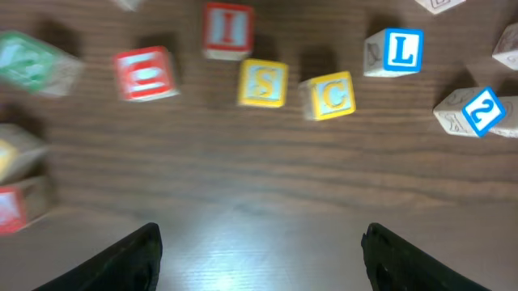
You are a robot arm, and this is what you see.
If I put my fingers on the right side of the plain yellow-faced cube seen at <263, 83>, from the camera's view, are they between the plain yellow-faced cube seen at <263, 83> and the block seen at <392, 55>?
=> yes
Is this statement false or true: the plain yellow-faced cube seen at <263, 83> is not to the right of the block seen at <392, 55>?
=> true
